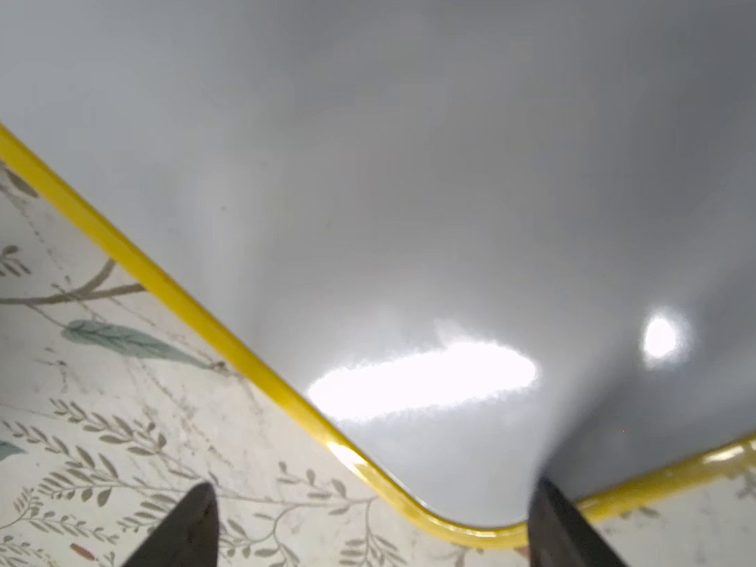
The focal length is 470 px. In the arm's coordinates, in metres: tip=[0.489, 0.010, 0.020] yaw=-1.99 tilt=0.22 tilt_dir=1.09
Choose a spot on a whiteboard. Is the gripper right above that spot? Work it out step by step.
Whiteboard: at (383, 92)
Spot straight below the gripper: (393, 465)
Gap right in the image ≈ -0.002 m
Gap up in the image ≈ 0.077 m
Image right, in the arm's axes = (cos(yaw), sin(yaw)) = (cos(-1.99), sin(-1.99)) = (-0.407, -0.913)
Image up, in the arm's axes = (-sin(yaw), cos(yaw)) = (0.913, -0.407)
Move = gap right · image right + gap up · image up = -0.002 · (-0.407, -0.913) + 0.077 · (0.913, -0.407) = (0.071, -0.030) m
Target = tip + move = (0.489, 0.010) + (0.071, -0.030) = (0.560, -0.020) m
Distance to move = √(0.071² + (-0.030)²) = 0.077 m
Lined up (within 0.02 m)? 0.077 ≥ 0.02, so no
